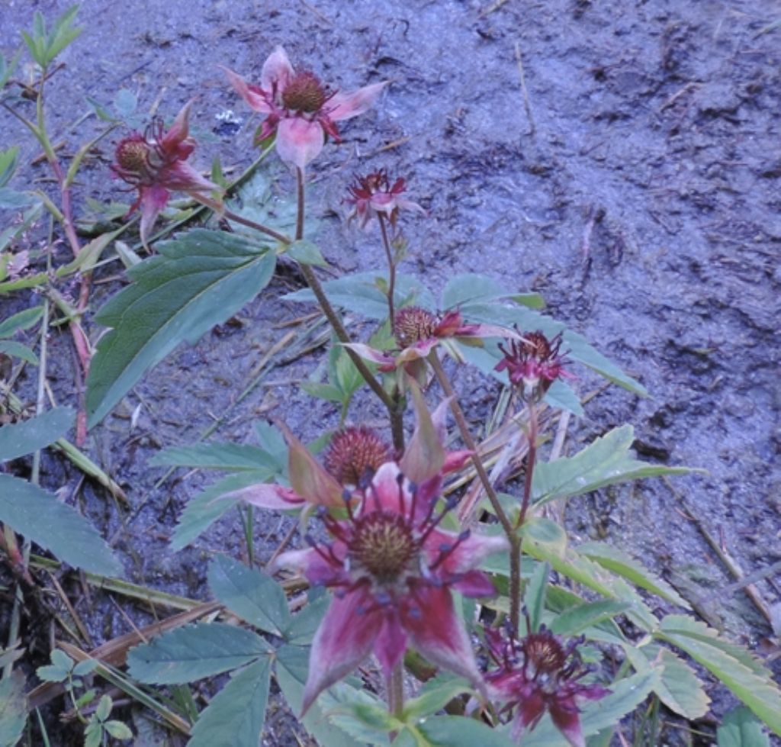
- distance from the small green leaflet at x=171, y=307 to the spiky flower center at x=383, y=545?
- The estimated distance from the spiky flower center at x=383, y=545 to the small green leaflet at x=171, y=307 is 7.2 centimeters.
- Which is nearer to us in this shot, the reddish flower stem at x=345, y=336 or the purple-pink petal at x=340, y=642?
- Of the reddish flower stem at x=345, y=336 and the purple-pink petal at x=340, y=642, the shallower in depth is the purple-pink petal.
- How long is the purple-pink petal at x=340, y=642 please?
- Lengthwise, the purple-pink petal at x=340, y=642 comes in at around 1.9 centimeters.
- how wide the marsh cinquefoil flower at x=392, y=584 is?
- The marsh cinquefoil flower at x=392, y=584 is roughly 3.6 centimeters across.
- Not the length, the width: how wide is the purple-pink petal at x=340, y=642?
- Width-wise, the purple-pink petal at x=340, y=642 comes in at 0.8 centimeters.
- Would you mind estimating how wide the small green leaflet at x=171, y=307 is?
- Side to side, the width of the small green leaflet at x=171, y=307 is about 1.8 centimeters.
